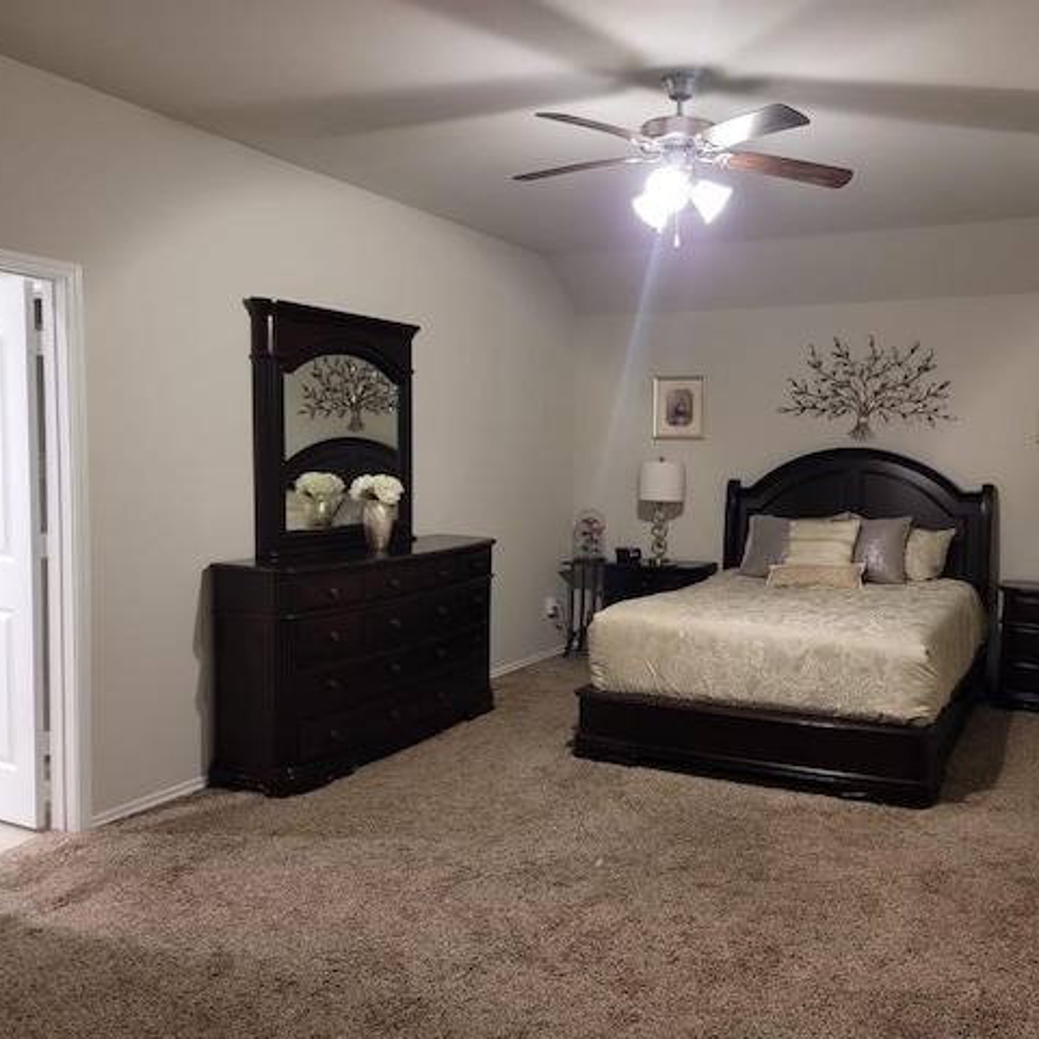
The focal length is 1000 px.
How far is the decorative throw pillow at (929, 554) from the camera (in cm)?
575.8
